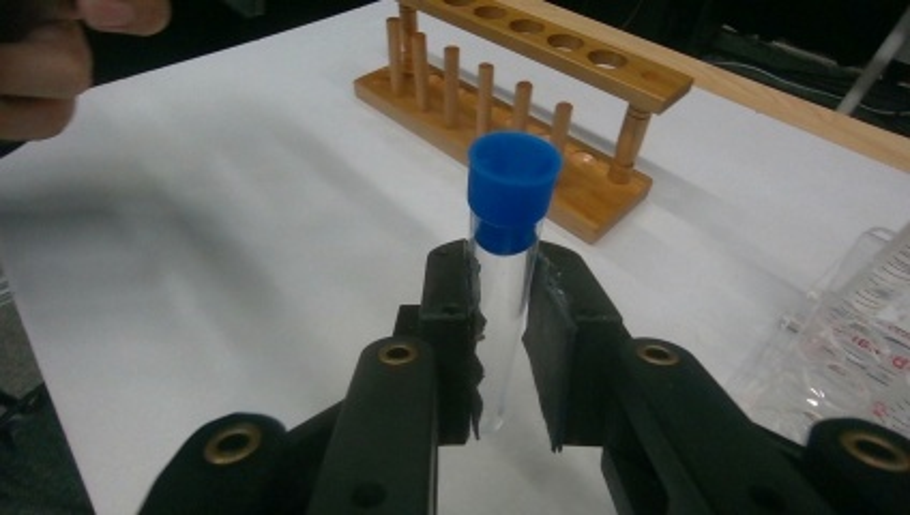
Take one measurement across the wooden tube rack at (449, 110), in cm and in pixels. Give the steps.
Real span ≈ 19.3 cm
Opposite edges: (386, 33), (634, 157)
Span in pixels = √((634 - 386)² + (157 - 33)²) = 277 px
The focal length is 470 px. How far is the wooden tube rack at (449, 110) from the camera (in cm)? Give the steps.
Depth = focal length × real span / span in pixels = 470 × 19.3 / 277 = 32.7 cm
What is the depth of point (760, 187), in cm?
32.5
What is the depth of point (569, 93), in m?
0.409
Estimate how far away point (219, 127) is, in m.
0.364
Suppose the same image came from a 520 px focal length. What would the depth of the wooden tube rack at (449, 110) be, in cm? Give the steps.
Depth = focal length × real span / span in pixels = 520 × 19.3 / 277 = 36.2 cm
